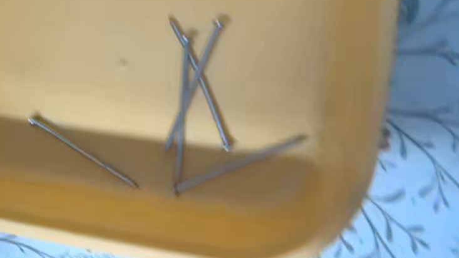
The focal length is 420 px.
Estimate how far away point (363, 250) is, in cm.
21.6
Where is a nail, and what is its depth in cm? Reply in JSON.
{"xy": [37, 121], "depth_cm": 25.3}
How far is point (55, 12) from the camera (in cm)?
25.3
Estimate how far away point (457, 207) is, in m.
0.206
